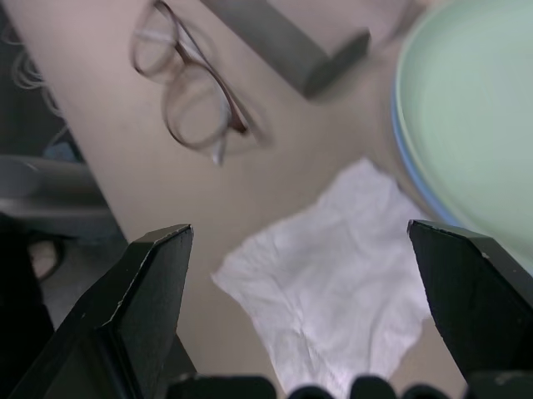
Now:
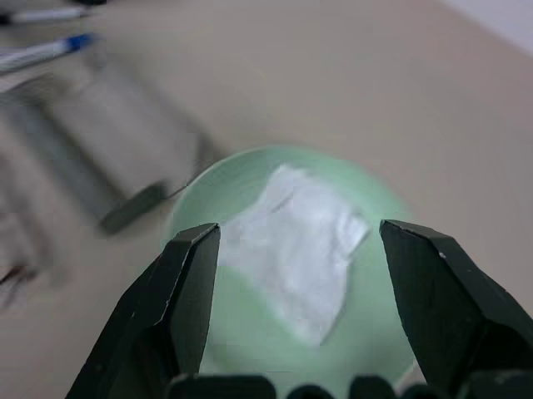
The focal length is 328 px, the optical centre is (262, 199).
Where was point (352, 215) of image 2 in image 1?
out of view
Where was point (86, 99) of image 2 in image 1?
out of view
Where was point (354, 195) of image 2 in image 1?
out of view
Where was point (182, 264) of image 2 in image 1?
on the gripper
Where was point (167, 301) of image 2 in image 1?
on the gripper
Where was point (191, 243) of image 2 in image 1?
on the gripper
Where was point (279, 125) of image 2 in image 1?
out of view
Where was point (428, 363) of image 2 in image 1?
on the gripper
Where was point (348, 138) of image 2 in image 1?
out of view
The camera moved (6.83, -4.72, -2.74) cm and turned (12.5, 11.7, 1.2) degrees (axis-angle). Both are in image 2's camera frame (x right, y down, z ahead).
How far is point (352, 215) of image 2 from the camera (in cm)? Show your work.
Same point in image 1: out of view, so can't triangulate
Estimated depth ~ 28.1 cm
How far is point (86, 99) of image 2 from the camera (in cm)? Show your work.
Same point in image 1: out of view, so can't triangulate
Estimated depth ~ 30.5 cm
